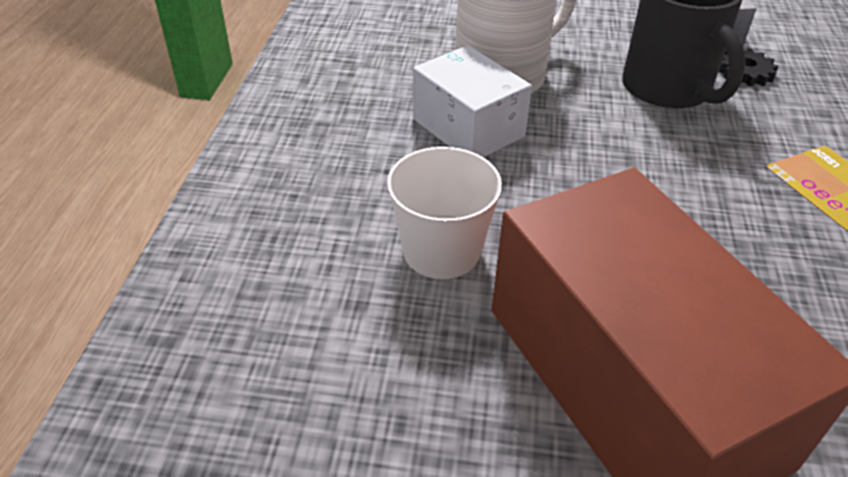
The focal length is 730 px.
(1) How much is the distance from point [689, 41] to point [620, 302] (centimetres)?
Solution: 26.9
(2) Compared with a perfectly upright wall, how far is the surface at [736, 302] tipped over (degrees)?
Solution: 90
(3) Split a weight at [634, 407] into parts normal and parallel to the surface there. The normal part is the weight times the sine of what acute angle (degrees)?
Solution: 0
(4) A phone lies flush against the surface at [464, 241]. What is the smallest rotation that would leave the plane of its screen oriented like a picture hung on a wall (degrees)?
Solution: 9
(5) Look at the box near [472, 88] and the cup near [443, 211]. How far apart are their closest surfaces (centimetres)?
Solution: 5.4
